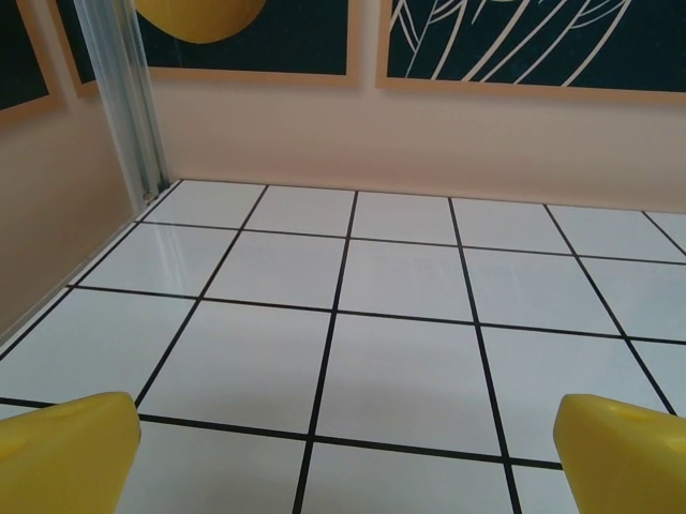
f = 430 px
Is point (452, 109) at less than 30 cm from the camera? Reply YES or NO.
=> NO.
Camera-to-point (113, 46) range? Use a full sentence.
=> From where the picture was taken, point (113, 46) is about 42.5 cm away.
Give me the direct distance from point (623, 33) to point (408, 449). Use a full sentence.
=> The real-world distance between point (623, 33) and point (408, 449) is approximately 41.7 cm.
